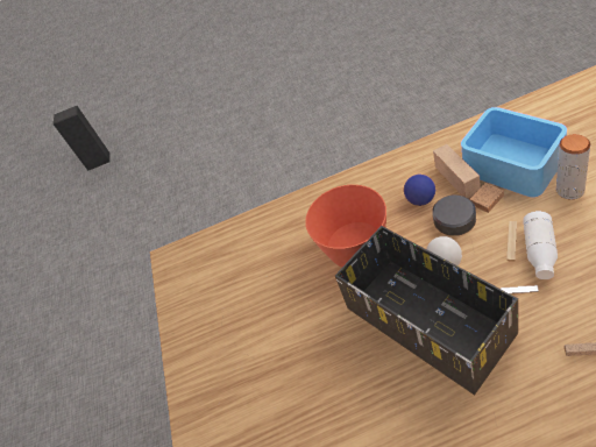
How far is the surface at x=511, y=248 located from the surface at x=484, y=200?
12.1 centimetres
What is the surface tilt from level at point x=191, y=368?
0°
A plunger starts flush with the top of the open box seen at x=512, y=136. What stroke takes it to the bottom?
7.1 centimetres
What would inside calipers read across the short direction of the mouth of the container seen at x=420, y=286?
12.7 centimetres
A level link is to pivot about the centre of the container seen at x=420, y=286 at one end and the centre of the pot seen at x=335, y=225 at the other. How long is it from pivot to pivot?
22.8 centimetres
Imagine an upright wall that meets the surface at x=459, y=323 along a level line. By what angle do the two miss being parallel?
90°
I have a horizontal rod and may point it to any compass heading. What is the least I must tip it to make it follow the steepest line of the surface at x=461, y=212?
0°
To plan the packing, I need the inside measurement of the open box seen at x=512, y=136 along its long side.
15.8 centimetres
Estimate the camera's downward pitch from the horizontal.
47°
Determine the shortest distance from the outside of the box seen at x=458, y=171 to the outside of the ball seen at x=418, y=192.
4.2 centimetres
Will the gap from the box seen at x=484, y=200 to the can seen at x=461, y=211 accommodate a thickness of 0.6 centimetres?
Yes
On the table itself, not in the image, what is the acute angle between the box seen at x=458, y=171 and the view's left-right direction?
68°
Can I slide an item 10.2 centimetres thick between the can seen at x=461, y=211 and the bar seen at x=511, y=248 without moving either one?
No
